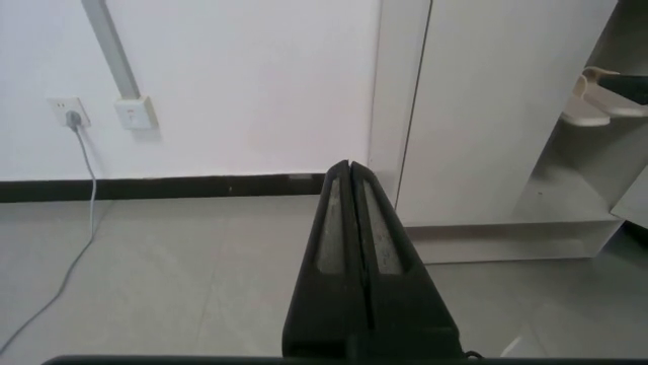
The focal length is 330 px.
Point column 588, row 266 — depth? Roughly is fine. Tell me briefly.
0.62 m from the camera.
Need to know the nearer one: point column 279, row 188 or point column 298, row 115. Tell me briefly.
That would be point column 298, row 115.
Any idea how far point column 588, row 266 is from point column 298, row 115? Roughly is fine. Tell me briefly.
About 0.62 m apart.
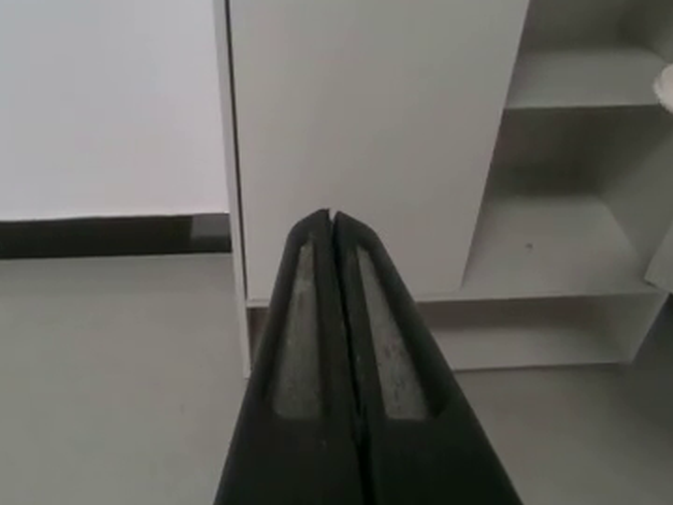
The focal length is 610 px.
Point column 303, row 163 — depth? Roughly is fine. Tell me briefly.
0.46 m from the camera.
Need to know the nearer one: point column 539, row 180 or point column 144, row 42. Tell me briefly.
That would be point column 144, row 42.
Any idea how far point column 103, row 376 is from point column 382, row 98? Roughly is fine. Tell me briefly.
About 0.40 m apart.
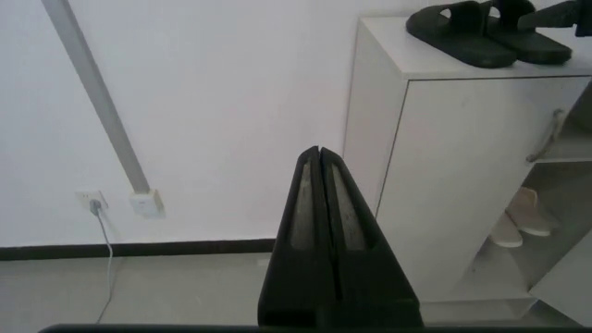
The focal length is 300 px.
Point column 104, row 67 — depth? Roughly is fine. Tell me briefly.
0.50 m from the camera.
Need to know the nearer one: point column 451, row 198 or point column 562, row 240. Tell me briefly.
That would be point column 451, row 198.
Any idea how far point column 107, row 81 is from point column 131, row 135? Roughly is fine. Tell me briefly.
About 0.11 m apart.
